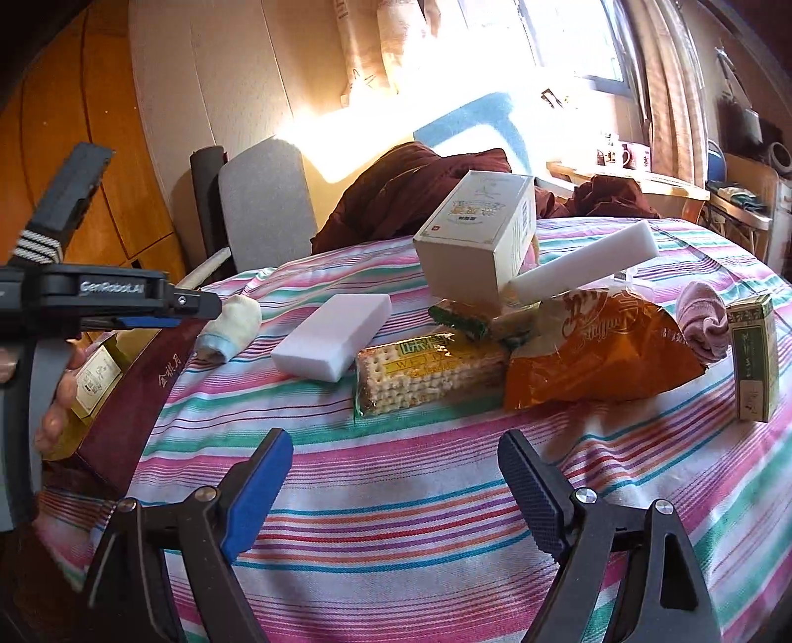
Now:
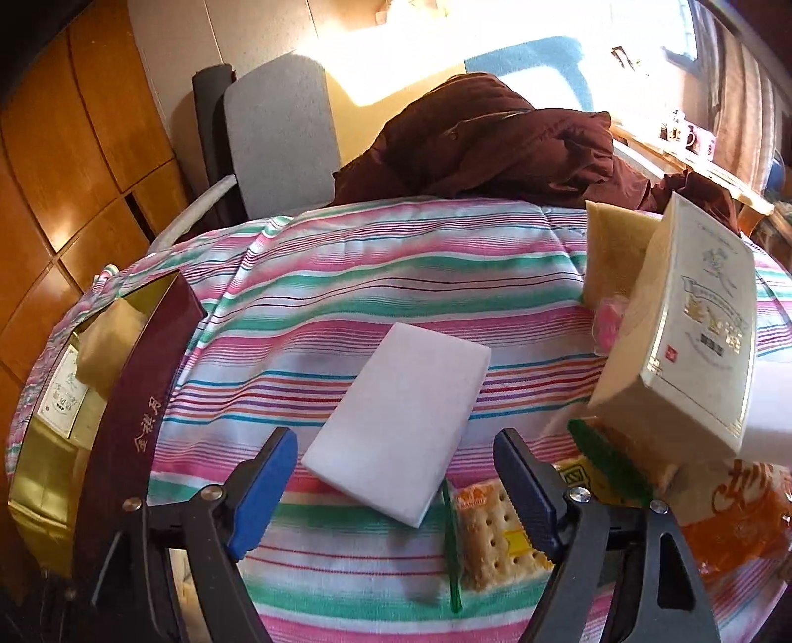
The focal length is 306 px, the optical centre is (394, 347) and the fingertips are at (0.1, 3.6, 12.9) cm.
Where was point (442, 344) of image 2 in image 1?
[360, 297]
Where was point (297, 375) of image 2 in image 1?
[275, 337]
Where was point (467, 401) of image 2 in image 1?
[370, 315]
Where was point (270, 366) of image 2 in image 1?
[259, 333]
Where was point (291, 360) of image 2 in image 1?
[272, 329]
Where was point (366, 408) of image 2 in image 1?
[310, 327]
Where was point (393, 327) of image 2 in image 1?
[333, 297]
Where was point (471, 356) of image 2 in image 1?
[376, 298]
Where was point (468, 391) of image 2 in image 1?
[372, 310]
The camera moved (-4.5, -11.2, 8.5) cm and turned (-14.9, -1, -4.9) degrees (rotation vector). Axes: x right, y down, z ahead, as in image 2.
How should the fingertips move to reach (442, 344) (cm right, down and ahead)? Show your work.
In image 1: (360, 297)
Lens distortion: small
Corrected for the turn = (360, 297) rotated by (14.9, 1, 4.9) degrees = (371, 207)
Disparity in y = 207 − 344 = -137 px
Pixels from centre = 207 − 347 = -140 px
Depth = (focal length × move down − pixels from centre × move ahead) ÷ disparity = (306 × (-11.2) − (-140) × 8.5) ÷ (-137) = (-3427.2 − (-1190)) ÷ (-137) = -2237.2 ÷ (-137) = 16.3 cm
Right of the camera = (x − centre x) × depth ÷ focal length = (442 − 394) × 16.3 ÷ 306 = 2.6 cm
Down from the camera = (y − centre y) × depth ÷ focal length = (344 − 347) × 16.3 ÷ 306 = -0.2 cm
From the fingertips = (right, down, depth) − fingertips = (2.6, -0.2, 16.3) − (0.1, 3.6, 12.9) = (2.5, -3.8, 3.4) cm
If I closed now, would that point be between the fingertips? no
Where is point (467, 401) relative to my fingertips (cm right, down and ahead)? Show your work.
In image 1: (370, 315)
Lens distortion: small
Corrected for the turn = (370, 315) rotated by (14.9, 1, 4.9) degrees = (381, 229)
Disparity in y = 229 − 401 = -172 px
Pixels from centre = 229 − 347 = -118 px
Depth = (focal length × move down − pixels from centre × move ahead) ÷ disparity = (306 × (-11.2) − (-118) × 8.5) ÷ (-172) = (-3427.2 − (-1003)) ÷ (-172) = -2424.2 ÷ (-172) = 14.1 cm
Right of the camera ≈ 3.5 cm
Down from the camera ≈ 2.6 cm
From the fingertips = (right, down, depth) − fingertips = (3.5, 2.6, 14.1) − (0.1, 3.6, 12.9) = (3.4, -1.0, 1.2) cm
If I closed now, would that point be between the fingertips? maybe
